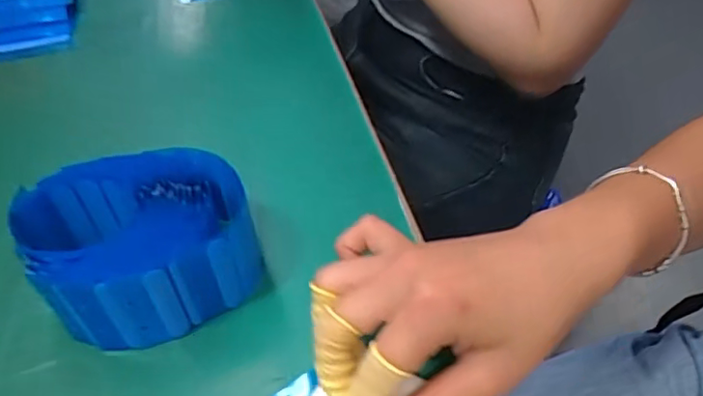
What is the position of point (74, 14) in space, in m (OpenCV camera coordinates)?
(-0.219, -0.146, 0.507)

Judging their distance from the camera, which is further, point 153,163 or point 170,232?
point 153,163

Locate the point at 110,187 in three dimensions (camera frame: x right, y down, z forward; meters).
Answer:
(-0.114, -0.004, 0.296)

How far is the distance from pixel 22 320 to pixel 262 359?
121 mm

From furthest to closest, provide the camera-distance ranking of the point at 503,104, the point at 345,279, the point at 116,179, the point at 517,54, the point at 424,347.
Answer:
the point at 503,104 → the point at 517,54 → the point at 116,179 → the point at 345,279 → the point at 424,347

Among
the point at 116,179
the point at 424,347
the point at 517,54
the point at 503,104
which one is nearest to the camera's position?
the point at 424,347

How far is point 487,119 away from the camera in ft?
2.09

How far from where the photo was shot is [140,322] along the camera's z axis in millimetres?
278

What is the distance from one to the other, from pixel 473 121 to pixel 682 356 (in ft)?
1.07

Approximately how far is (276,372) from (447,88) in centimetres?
43.0

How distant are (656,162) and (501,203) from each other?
1.058ft

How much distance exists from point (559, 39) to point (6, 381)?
16.76 inches

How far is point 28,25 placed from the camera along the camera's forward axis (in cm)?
49.1

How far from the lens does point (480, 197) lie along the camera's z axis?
2.164ft

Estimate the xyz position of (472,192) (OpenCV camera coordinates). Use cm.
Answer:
(13.7, -0.6, 65.5)

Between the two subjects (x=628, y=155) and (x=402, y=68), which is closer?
(x=402, y=68)

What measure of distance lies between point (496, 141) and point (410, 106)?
10.3 centimetres

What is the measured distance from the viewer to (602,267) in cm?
24.7

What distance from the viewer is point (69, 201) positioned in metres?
0.29

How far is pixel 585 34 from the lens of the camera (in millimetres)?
462

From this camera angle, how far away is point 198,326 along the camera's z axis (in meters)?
0.30

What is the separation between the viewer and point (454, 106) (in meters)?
0.64

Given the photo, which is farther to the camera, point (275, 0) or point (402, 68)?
point (402, 68)
